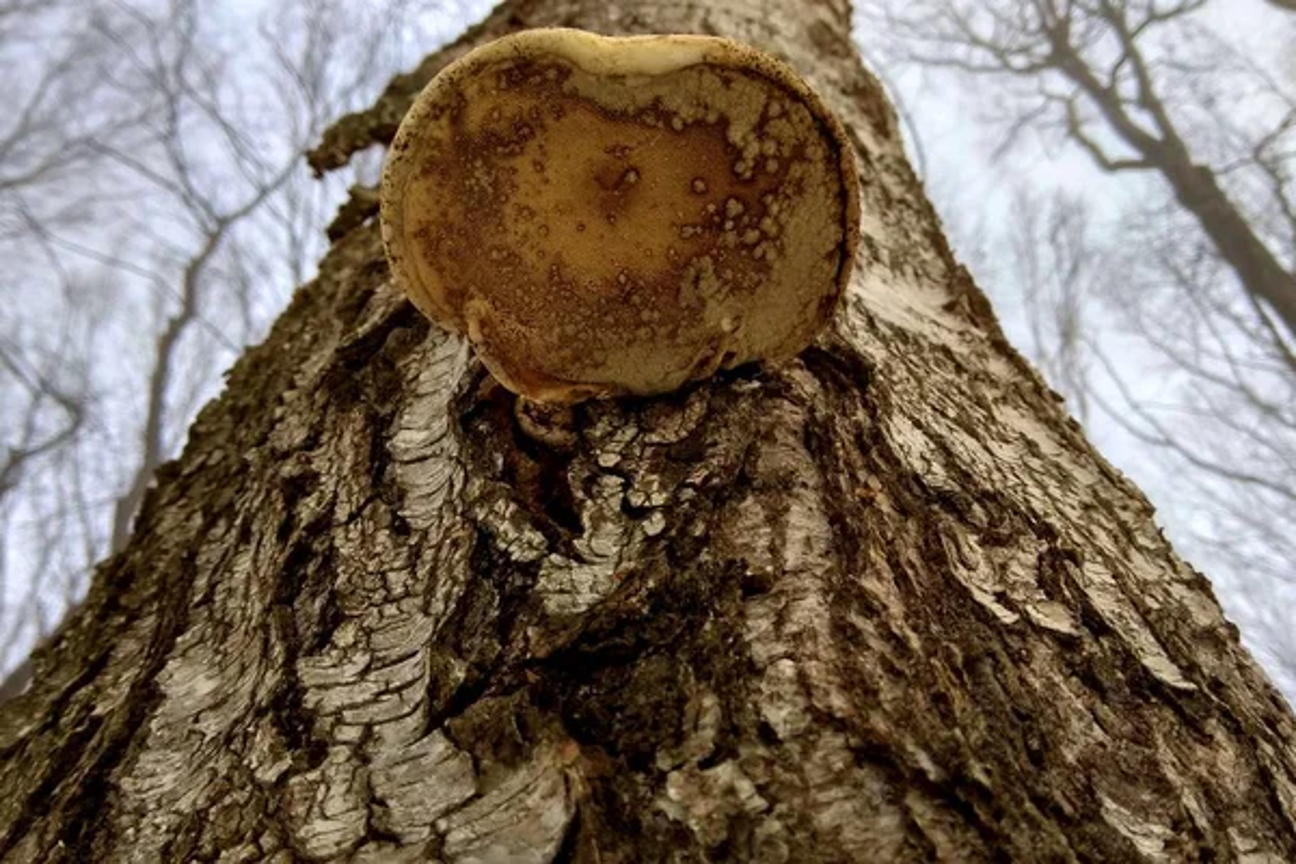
please estimate depth for the shelf mushroom cap
Give it in cm.
37.7 centimetres
What's the range from the camera to the spot at <1135, 705>, in cm?
35.1 centimetres
The spot at <759, 301> and the spot at <705, 677>: which is further from the camera?
the spot at <759, 301>
Give the depth of the spot at <476, 100> relative to the camera. Give it in cm.
36.3 centimetres
How far would I have to move to get from the spot at <1135, 705> to the shelf mushroom cap at <618, 208> in a straight line, in cm?
21.4 centimetres
